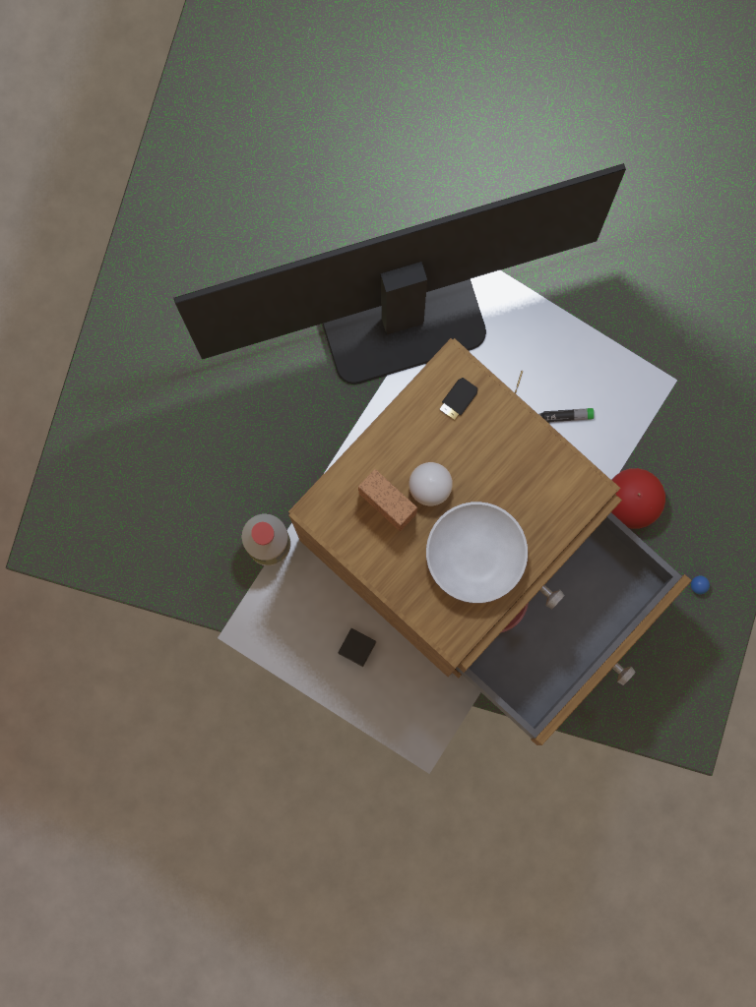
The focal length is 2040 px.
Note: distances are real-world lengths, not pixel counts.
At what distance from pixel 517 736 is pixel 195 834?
611 millimetres

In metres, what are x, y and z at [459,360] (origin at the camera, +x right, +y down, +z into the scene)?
(0.102, -0.181, 2.566)

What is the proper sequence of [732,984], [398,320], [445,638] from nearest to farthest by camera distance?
[445,638] → [398,320] → [732,984]

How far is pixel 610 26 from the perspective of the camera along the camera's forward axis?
2.939 metres

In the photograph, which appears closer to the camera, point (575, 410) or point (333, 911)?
point (575, 410)

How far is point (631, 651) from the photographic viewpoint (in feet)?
9.285

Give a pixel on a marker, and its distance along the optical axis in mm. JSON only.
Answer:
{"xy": [568, 415], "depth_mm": 2855}

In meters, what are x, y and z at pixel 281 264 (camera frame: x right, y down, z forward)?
(-0.138, -0.341, 2.900)

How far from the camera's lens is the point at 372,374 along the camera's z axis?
286.9cm

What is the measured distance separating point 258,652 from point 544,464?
1.757 ft

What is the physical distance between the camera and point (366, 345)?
2874mm

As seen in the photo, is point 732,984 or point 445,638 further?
point 732,984

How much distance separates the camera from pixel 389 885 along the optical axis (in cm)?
367.9

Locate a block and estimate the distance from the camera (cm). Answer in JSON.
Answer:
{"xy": [356, 647], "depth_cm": 279.4}

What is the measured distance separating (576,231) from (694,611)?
1.824ft

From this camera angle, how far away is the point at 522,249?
2.724 metres

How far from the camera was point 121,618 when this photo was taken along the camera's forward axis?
3.740 metres

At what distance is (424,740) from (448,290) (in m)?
0.634

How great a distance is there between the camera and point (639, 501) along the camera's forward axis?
2778mm
